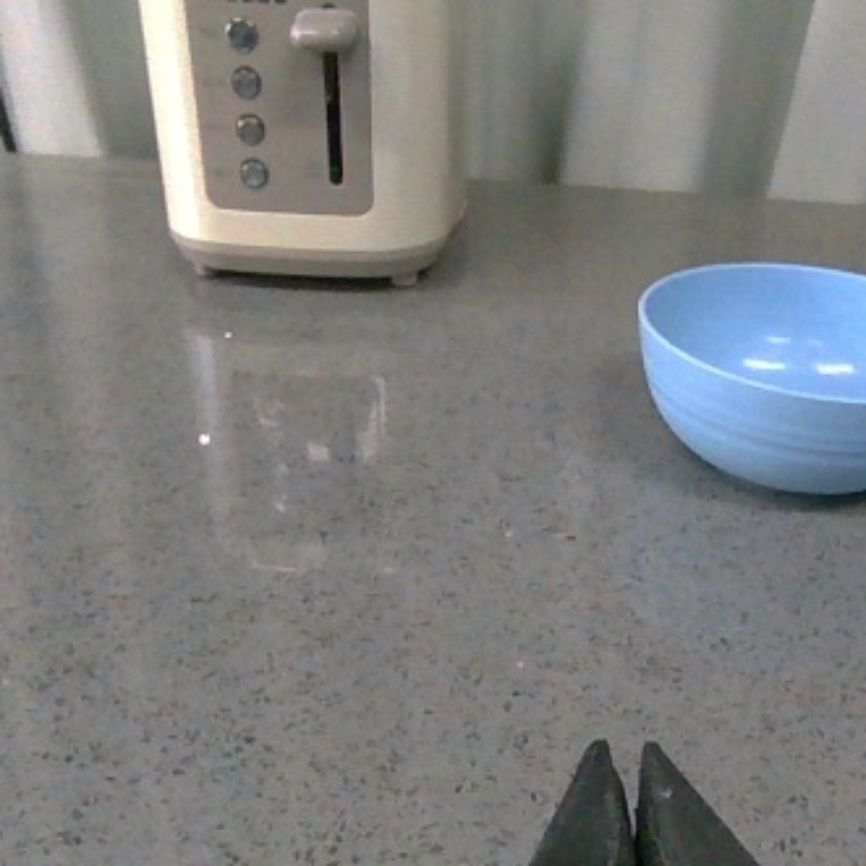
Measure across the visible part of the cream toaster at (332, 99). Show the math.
Actual span ≈ 15.1 cm
Edge pixels: (152, 101), (460, 98)
Span in the image = √((460 − 152)² + (101 − 98)²) = 308 px
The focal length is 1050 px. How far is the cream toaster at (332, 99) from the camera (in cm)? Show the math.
Depth = focal length × actual span ÷ span in the image = 1050 × 15.1 ÷ 308 = 51.5 cm
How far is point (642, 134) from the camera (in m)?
0.741
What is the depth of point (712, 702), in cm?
29.4
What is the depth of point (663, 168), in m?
0.758
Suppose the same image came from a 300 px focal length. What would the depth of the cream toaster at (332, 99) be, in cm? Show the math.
Depth = focal length × actual span ÷ span in the image = 300 × 15.1 ÷ 308 = 14.7 cm
